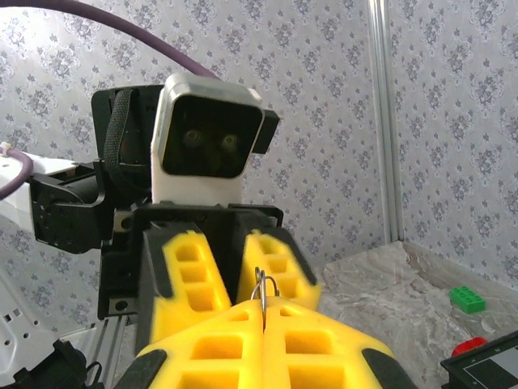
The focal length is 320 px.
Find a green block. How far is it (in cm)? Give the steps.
Position in the image: (463, 296)
Opposite edges: (461, 308), (474, 291)
Size in pixels = √((474 - 461)² + (308 - 291)²) = 21 px
Physical size ≈ 3.9 cm
Depth = focal length · physical size / size in pixels = 320 · 3.9 / 21 = 59.4 cm
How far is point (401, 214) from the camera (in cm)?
86.2
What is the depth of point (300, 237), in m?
0.83
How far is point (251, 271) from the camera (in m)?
0.15
